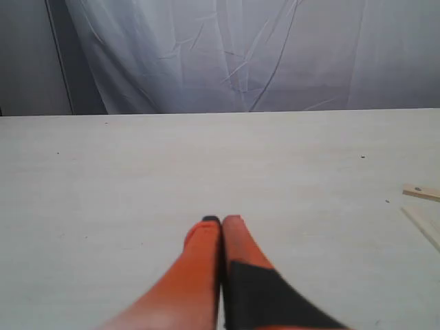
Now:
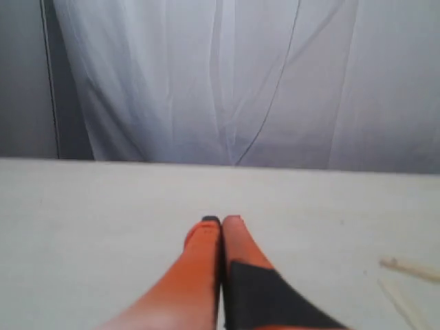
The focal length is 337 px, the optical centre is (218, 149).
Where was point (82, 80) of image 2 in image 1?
[85, 33]
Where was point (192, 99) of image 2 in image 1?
[200, 44]
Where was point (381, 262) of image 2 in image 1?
[404, 191]
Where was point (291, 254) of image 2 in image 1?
[310, 190]
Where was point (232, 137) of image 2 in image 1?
[245, 82]
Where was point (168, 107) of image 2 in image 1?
[176, 55]
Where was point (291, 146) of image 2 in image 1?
[307, 88]
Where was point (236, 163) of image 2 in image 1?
[249, 109]
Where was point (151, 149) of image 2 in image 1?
[163, 101]
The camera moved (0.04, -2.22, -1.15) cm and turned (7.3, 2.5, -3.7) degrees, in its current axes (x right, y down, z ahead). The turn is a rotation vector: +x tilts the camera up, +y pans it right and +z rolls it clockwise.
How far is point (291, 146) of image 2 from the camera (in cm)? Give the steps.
Same point in image 1: (307, 88)
Lens distortion: small
Corrected for the turn = (307, 88) rotated by (-7.3, -2.5, 3.7) degrees = (293, 137)
Parallax in y = 137 - 146 = -9 px, too small to triangulate
Depth ~ 85.8 cm
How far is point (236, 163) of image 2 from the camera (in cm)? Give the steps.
Same point in image 1: (249, 109)
Lens distortion: small
Corrected for the turn = (249, 109) rotated by (-7.3, -2.5, 3.7) degrees = (235, 154)
Parallax in y = 154 - 163 = -9 px, too small to triangulate
Depth ~ 88.7 cm
